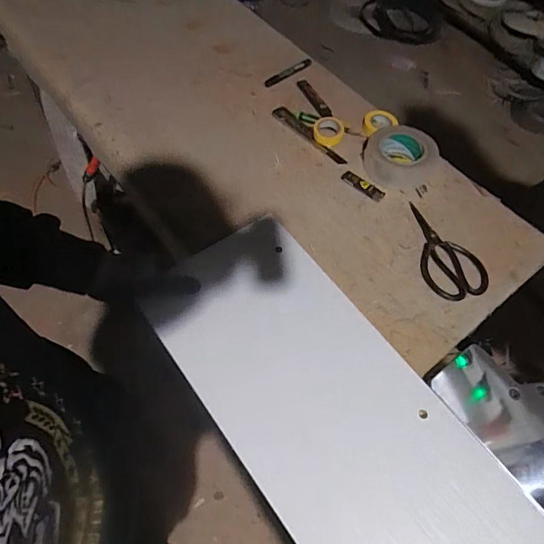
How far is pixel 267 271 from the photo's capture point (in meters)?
0.627

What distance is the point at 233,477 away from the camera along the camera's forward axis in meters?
1.354

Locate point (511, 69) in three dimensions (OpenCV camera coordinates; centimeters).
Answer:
(116.0, -98.0, 205.5)

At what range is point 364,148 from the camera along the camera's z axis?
77.7 centimetres

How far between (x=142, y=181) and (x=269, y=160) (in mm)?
233

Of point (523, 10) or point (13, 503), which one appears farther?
point (523, 10)

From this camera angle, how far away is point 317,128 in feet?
2.694

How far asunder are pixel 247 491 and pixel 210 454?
16.2cm

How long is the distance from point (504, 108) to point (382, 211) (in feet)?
6.218

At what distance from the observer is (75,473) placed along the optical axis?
0.346m

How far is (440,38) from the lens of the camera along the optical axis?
2.280m

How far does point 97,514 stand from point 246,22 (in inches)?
39.75

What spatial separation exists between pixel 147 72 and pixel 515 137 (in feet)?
6.718

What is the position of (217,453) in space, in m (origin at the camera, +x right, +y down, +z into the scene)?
(-0.175, 0.585, 1.371)

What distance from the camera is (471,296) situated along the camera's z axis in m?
0.654

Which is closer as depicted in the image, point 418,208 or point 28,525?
point 28,525

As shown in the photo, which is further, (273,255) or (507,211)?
(507,211)

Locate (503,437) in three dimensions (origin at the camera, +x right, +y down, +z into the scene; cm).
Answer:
(46.8, 33.4, 86.0)

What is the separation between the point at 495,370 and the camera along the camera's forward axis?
2.891 feet

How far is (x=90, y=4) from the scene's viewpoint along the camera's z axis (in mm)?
1035

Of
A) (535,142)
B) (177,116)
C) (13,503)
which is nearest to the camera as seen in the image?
(13,503)

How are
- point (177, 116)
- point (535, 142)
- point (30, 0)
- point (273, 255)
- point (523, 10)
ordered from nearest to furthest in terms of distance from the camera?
point (273, 255), point (177, 116), point (30, 0), point (523, 10), point (535, 142)

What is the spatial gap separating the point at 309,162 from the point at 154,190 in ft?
0.943
